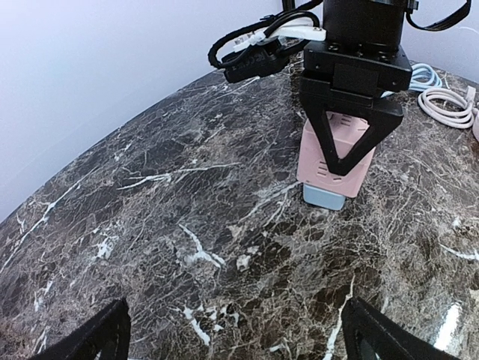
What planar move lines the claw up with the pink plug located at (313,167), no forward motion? 6.6 cm to the right, then 1.1 cm up
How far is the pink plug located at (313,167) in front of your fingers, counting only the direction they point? 13.8 cm
